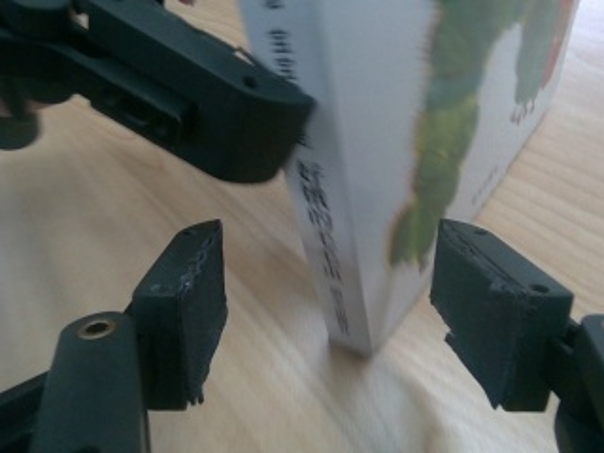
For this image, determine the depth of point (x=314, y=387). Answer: 5.0in
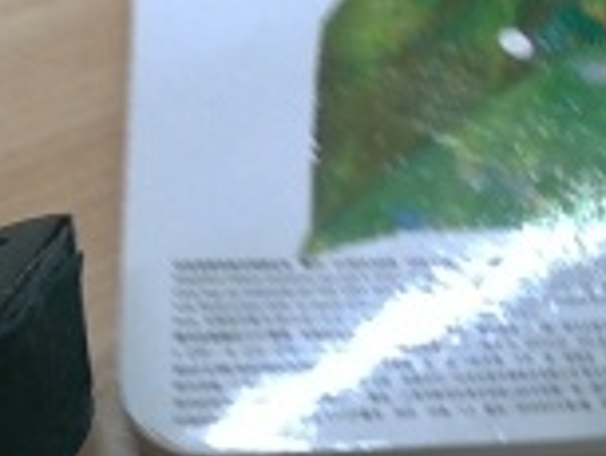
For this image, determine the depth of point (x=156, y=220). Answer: 4.4in
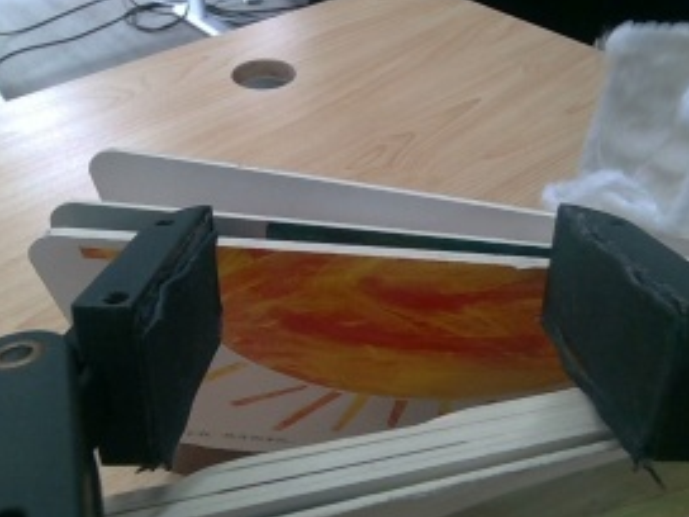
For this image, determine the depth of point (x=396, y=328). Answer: 5.4in
